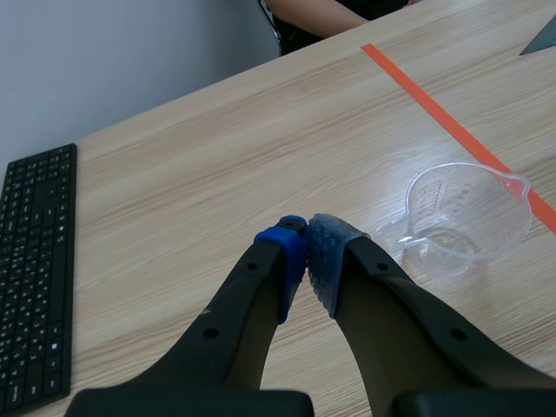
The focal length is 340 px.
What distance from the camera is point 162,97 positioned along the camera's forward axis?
866 millimetres

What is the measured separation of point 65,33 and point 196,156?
0.39m

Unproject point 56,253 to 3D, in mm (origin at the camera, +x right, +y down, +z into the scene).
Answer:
(-293, 50, 443)

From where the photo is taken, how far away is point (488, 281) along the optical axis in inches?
12.82

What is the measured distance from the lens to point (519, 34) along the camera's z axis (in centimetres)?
52.0

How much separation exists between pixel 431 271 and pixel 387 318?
1.005 ft

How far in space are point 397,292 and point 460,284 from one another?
0.31 m

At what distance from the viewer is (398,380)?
63 millimetres

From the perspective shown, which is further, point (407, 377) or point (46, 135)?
point (46, 135)

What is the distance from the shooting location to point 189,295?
1.256 feet

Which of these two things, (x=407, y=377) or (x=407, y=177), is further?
(x=407, y=177)

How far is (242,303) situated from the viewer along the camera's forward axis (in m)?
0.06

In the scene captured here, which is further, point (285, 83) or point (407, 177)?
point (285, 83)

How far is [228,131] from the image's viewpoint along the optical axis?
0.53 metres

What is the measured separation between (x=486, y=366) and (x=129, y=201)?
0.50 m

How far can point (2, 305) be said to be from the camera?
0.41 m

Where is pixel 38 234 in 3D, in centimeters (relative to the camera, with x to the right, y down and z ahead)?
(-33.4, 2.6, 46.6)

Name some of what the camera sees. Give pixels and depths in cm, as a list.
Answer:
- black keyboard (35, 278): 42.3 cm
